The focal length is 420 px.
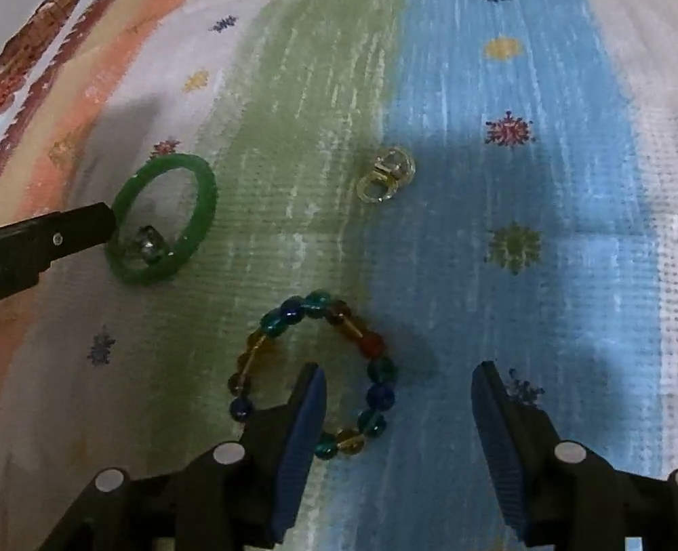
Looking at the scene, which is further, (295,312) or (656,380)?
(295,312)

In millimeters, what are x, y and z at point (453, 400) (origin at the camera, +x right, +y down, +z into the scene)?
(38, 43, 134)

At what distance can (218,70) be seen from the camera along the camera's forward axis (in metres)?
0.245

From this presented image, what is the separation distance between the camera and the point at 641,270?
0.126m

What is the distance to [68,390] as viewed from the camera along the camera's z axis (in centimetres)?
18.6

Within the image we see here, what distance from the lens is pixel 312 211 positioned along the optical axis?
0.591 feet

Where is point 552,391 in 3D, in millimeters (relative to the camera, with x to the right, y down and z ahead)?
(71, 40, 124)

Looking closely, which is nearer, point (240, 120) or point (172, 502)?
point (172, 502)

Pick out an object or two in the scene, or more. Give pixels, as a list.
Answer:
- bead bracelet [380,397]

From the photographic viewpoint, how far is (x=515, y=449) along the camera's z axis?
0.075 metres

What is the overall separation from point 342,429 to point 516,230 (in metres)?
0.099

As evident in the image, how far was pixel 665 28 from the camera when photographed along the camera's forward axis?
162 millimetres

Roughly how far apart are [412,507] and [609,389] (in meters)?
0.079

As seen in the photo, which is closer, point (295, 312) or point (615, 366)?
point (615, 366)

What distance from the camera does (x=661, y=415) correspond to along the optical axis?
0.348ft

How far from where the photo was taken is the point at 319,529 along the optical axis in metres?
0.129

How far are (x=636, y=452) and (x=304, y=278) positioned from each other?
0.467 ft

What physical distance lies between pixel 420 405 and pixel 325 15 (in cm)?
24.2
